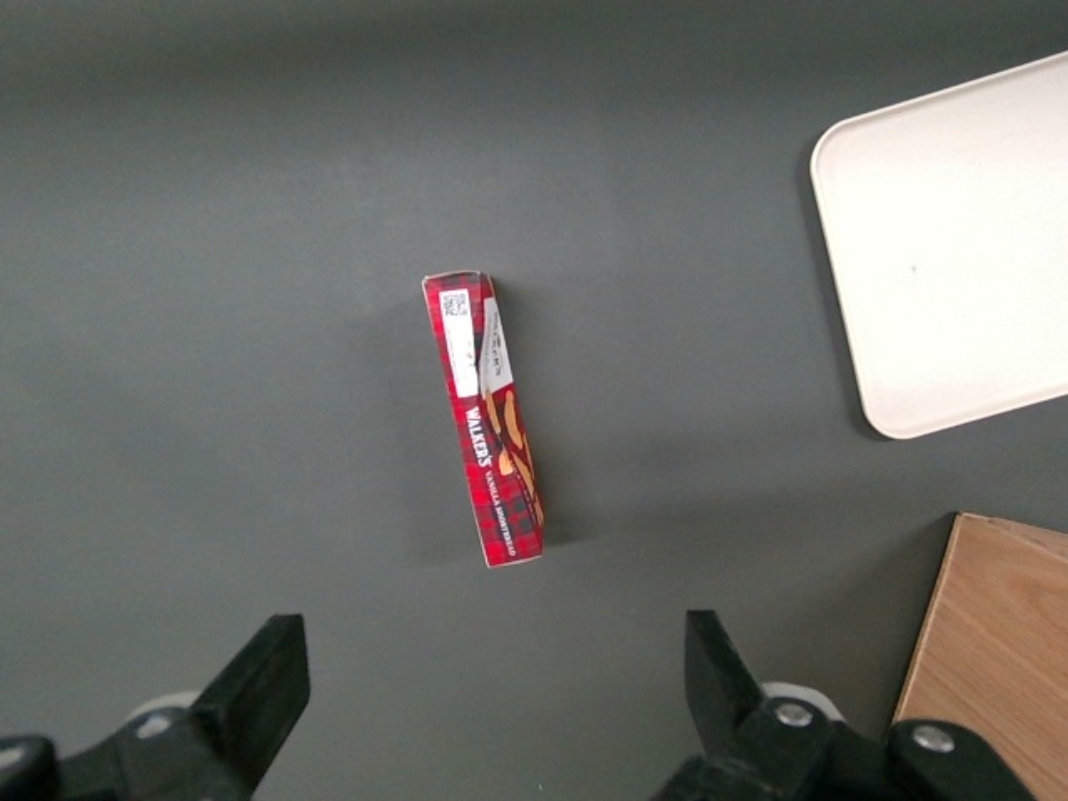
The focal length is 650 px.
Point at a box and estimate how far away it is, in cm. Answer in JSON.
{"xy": [488, 418], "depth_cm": 45.9}
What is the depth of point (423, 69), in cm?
51.7
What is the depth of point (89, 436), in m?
0.565
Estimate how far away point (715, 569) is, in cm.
57.3
